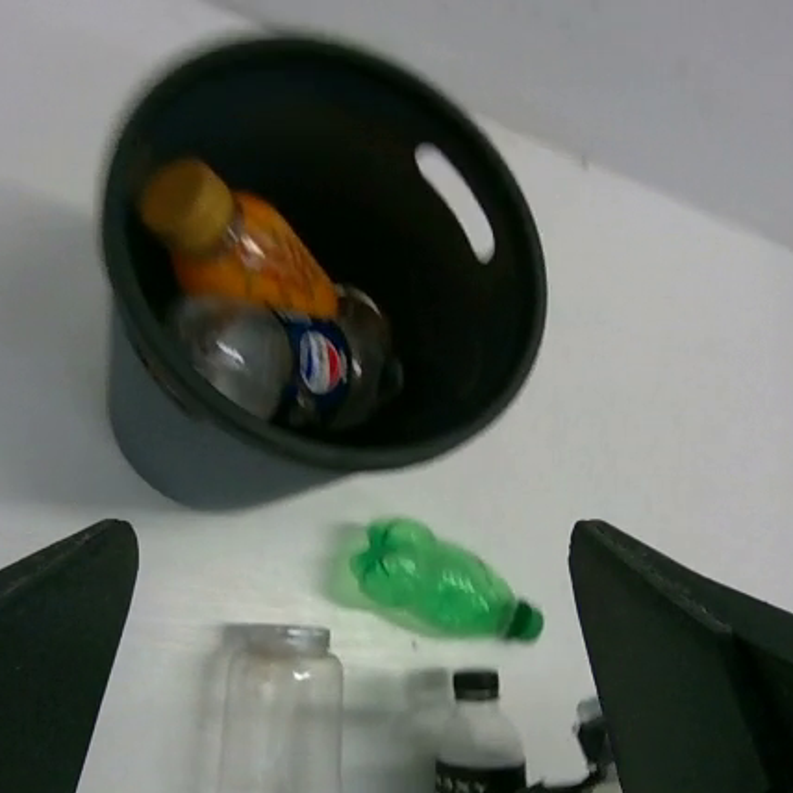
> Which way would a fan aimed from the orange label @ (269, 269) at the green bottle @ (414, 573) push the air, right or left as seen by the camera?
right
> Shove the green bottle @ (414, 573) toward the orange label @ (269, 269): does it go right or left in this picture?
left
